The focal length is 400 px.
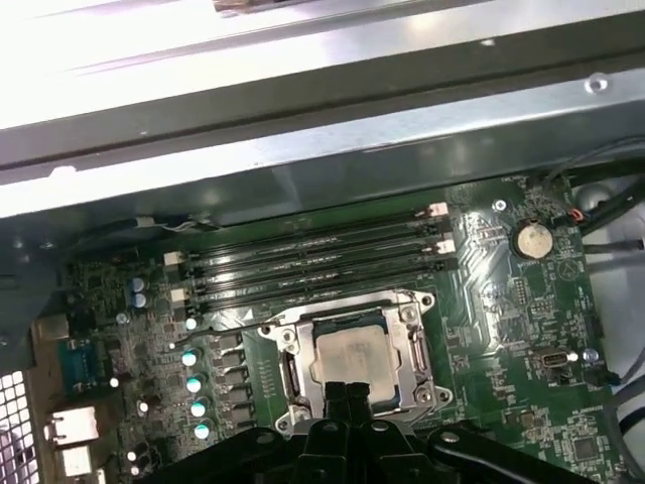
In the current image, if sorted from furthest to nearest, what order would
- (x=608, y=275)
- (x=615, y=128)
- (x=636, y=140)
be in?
(x=608, y=275) → (x=636, y=140) → (x=615, y=128)

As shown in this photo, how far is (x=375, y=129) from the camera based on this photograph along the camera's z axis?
84 millimetres

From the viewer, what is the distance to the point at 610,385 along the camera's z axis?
22.7 centimetres

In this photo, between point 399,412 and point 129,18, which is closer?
point 399,412

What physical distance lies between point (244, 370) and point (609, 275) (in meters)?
0.228

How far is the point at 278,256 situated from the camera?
0.757 ft

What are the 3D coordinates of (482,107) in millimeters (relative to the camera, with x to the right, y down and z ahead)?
(34, -30, 84)

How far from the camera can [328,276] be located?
0.231 metres

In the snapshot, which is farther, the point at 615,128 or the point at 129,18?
the point at 129,18

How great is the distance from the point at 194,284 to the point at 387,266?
11.0cm

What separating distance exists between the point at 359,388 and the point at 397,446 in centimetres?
4.5

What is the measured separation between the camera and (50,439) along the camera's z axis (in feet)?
0.661

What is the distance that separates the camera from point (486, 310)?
230 millimetres

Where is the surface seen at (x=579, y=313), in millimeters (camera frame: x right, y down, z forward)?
(151, 39, 229)

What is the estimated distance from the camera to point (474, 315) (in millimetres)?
230

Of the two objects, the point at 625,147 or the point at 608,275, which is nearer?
the point at 625,147

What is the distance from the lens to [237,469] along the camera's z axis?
0.098 meters

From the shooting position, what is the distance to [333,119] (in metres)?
0.084

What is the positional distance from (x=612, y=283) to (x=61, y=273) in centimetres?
31.1

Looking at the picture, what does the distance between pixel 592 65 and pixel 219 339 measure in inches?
8.16

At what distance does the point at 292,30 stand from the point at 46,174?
22.0 cm

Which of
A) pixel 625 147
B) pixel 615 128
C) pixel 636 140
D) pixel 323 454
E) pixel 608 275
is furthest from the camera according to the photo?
pixel 608 275

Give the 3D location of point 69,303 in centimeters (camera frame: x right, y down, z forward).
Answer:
(-14.2, 3.2, 22.4)
